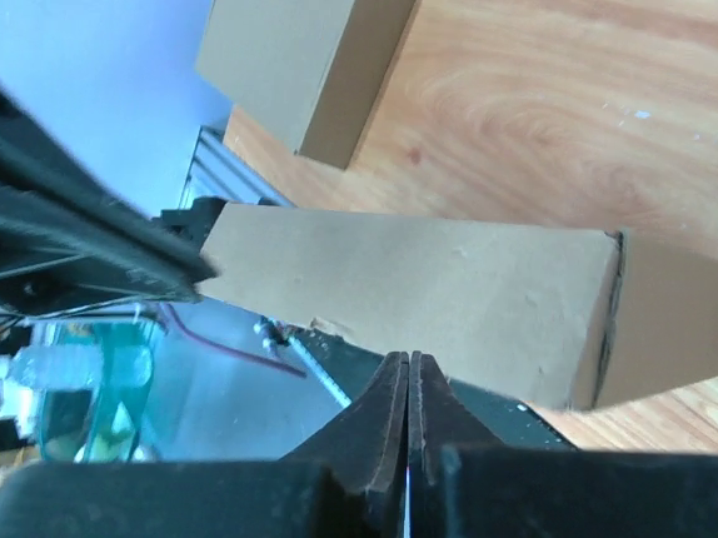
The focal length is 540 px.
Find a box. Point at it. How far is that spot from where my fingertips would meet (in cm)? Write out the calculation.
Where the fingertips would meet: at (387, 362), depth ≈ 14.9 cm
Box: at (571, 318), depth ≈ 17.2 cm
Ahead = object depth - fingertip depth = 17.2 - 14.9 = 2.3 cm
Right of the fingertips ≈ 5.8 cm
Down from the fingertips ≈ -1.1 cm
Straight-line distance = sqrt(ahead^2 + right^2 + down^2) = sqrt(2.3^2 + 5.8^2 + (-1.1)^2) = 6.3 cm
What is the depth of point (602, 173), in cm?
36.1
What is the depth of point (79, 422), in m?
1.01
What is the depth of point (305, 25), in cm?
49.4
